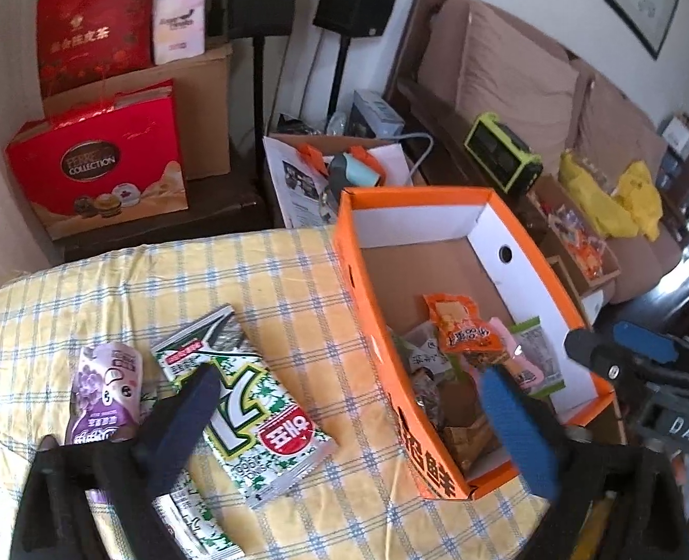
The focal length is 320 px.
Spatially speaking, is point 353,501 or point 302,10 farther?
point 302,10

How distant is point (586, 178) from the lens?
2.530 ft

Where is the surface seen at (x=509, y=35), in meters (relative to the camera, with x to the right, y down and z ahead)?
(0.447, -0.669, 0.590)

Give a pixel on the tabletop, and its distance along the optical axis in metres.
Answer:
(301, 273), 0.291 metres

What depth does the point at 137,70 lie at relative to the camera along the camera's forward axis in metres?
0.37

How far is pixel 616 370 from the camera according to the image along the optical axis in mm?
105

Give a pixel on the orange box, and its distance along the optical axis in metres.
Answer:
(385, 356), 0.196 metres

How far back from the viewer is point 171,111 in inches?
14.89

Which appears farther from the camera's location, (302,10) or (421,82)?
(421,82)

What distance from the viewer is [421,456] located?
17.6cm

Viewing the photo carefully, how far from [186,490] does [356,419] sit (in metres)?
0.14

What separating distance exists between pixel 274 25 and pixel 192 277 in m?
0.55

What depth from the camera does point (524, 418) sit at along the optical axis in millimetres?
75

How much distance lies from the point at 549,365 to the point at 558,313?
0.05 metres

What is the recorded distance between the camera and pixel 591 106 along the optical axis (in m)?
0.82

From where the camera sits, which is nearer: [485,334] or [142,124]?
[485,334]

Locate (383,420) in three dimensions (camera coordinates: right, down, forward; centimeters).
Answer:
(2.9, 10.7, 22.5)

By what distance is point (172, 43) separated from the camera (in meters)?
0.38

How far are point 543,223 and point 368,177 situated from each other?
1.184 ft
